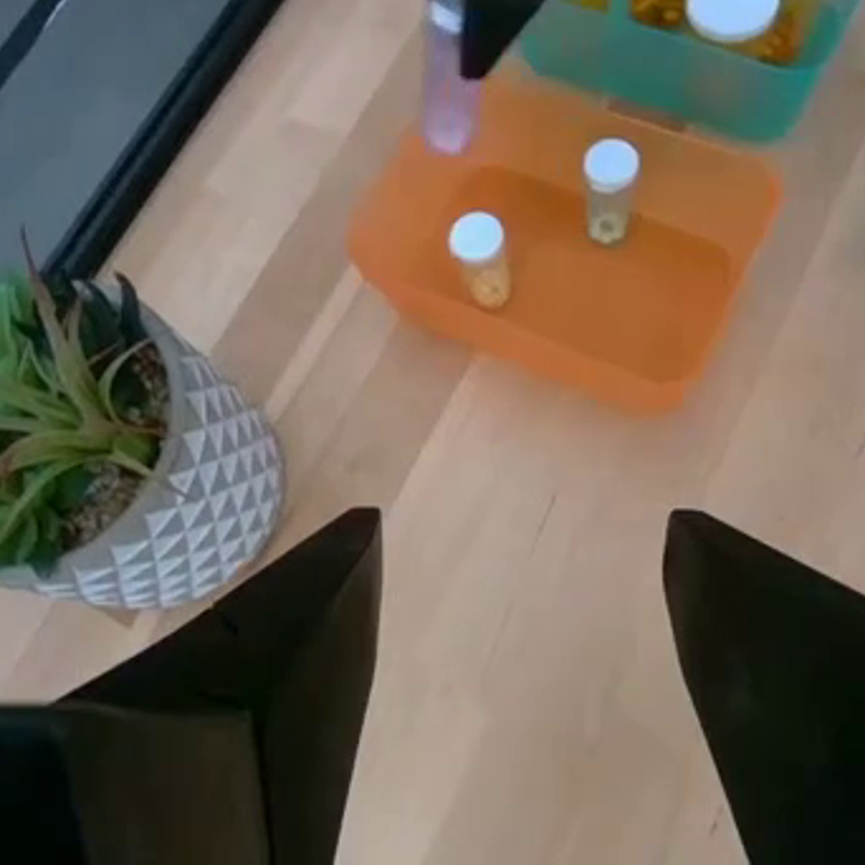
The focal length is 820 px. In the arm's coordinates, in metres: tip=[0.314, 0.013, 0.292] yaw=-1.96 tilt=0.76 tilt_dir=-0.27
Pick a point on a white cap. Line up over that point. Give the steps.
White cap: pixel (739, 1)
Where the gripper would land: (545, 706)
Error right in the image ≈ 0.117 m
Error up in the image ≈ 0.336 m
Image right, in the arm's axes = (cos(yaw), sin(yaw)) = (cos(-1.96), sin(-1.96)) = (-0.379, -0.925)
Image up, in the arm's axes = (-sin(yaw), cos(yaw)) = (0.925, -0.379)
Move = error right × image right + error up × image up = 0.117 × (-0.379, -0.925) + 0.336 × (0.925, -0.379) = (0.266, -0.236) m
New position = tip + move = (0.314, 0.013) + (0.266, -0.236) = (0.580, -0.223) m
Length of the move = √(0.266² + (-0.236)²) = 0.356 m
Lined up already (within 0.02 m)? 0.356 ≥ 0.02, so no
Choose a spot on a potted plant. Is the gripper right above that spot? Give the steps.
Potted plant: pixel (77, 456)
Where the gripper would land: (545, 706)
Error right in the image ≈ -0.167 m
Error up in the image ≈ 0.081 m
Image right, in the arm's axes = (cos(yaw), sin(yaw)) = (cos(-1.96), sin(-1.96)) = (-0.379, -0.925)
Image up, in the arm's axes = (-sin(yaw), cos(yaw)) = (0.925, -0.379)
Move = error right × image right + error up × image up = -0.167 × (-0.379, -0.925) + 0.081 × (0.925, -0.379) = (0.138, 0.124) m
New position = tip + move = (0.314, 0.013) + (0.138, 0.124) = (0.452, 0.137) m
Length of the move = √(0.138² + 0.124²) = 0.186 m
Lined up (within 0.02 m)? 0.186 ≥ 0.02, so no
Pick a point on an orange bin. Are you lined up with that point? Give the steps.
Orange bin: pixel (610, 319)
Where the gripper would land: (545, 706)
Error right in the image ≈ 0.045 m
Error up in the image ≈ 0.198 m
Image right, in the arm's axes = (cos(yaw), sin(yaw)) = (cos(-1.96), sin(-1.96)) = (-0.379, -0.925)
Image up, in the arm's axes = (-sin(yaw), cos(yaw)) = (0.925, -0.379)
Move = error right × image right + error up × image up = 0.045 × (-0.379, -0.925) + 0.198 × (0.925, -0.379) = (0.166, -0.117) m
New position = tip + move = (0.314, 0.013) + (0.166, -0.117) = (0.480, -0.104) m
Length of the move = √(0.166² + (-0.117)²) = 0.203 m
Lined up (within 0.02 m)? 0.203 ≥ 0.02, so no
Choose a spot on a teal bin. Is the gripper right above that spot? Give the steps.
Teal bin: pixel (638, 64)
Where the gripper would land: (545, 706)
Error right in the image ≈ 0.069 m
Error up in the image ≈ 0.333 m
Image right, in the arm's axes = (cos(yaw), sin(yaw)) = (cos(-1.96), sin(-1.96)) = (-0.379, -0.925)
Image up, in the arm's axes = (-sin(yaw), cos(yaw)) = (0.925, -0.379)
Move = error right × image right + error up × image up = 0.069 × (-0.379, -0.925) + 0.333 × (0.925, -0.379) = (0.282, -0.190) m
New position = tip + move = (0.314, 0.013) + (0.282, -0.190) = (0.596, -0.177) m
Length of the move = √(0.282² + (-0.190)²) = 0.340 m
Lined up (within 0.02 m)? 0.340 ≥ 0.02, so no
